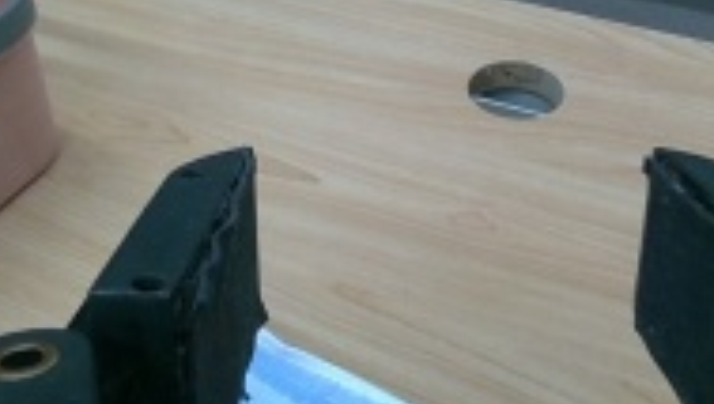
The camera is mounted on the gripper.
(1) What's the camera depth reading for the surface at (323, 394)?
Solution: It's roughly 271 mm from the lens.
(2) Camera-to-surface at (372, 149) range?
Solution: It's about 390 mm away.
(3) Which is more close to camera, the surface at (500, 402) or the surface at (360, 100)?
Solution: Looks like the surface at (500, 402).
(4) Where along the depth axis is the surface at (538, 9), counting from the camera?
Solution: 474 mm, roughly.
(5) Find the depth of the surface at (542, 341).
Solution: Its depth is about 309 mm.
